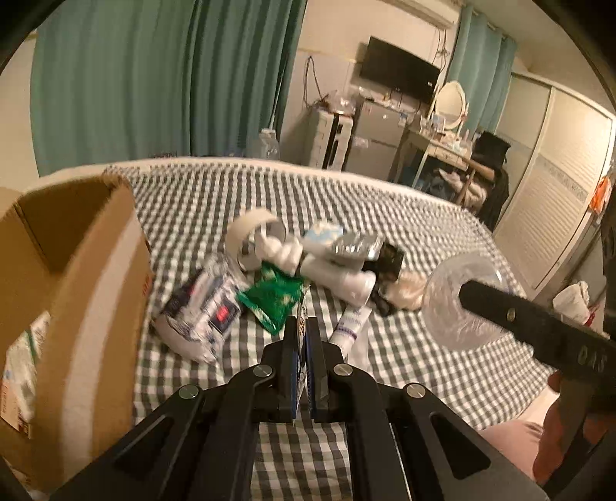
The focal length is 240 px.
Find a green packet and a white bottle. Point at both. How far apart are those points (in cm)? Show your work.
Green packet: pixel (273, 297), depth ≈ 27.2 cm
White bottle: pixel (339, 278), depth ≈ 29.2 cm
Gap in the image plane ≈ 8.2 cm
Depth gap = 29.2 − 27.2 = 2.0 cm
Distance = √(gap in the image plane² + depth gap²) = √(8.2² + 2.0²) = 8.4 cm
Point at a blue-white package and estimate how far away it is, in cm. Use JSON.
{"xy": [200, 312], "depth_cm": 22.4}
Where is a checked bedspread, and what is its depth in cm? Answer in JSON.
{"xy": [404, 216], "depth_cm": 49.3}
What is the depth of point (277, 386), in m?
0.072
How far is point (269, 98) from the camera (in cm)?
164.6
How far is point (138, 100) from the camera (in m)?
0.853
